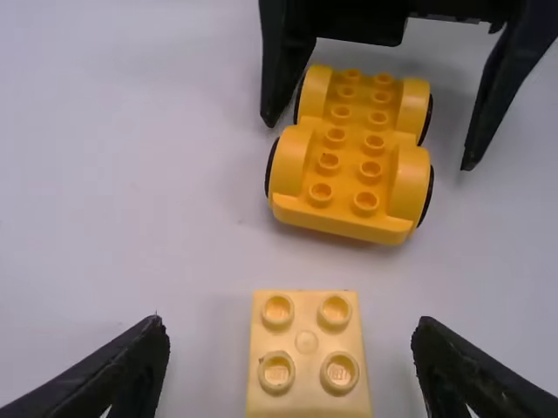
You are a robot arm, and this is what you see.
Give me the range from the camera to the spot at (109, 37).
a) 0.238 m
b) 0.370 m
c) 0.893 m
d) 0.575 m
a)

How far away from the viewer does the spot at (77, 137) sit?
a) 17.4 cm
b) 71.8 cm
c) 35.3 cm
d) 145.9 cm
a)

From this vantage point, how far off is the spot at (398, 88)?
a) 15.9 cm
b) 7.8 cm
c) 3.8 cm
a)

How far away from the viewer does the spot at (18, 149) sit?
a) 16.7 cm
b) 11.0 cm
a)

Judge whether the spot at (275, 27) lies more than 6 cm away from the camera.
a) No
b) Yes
b)

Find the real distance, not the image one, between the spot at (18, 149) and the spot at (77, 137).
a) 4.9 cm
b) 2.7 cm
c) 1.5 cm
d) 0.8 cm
b)

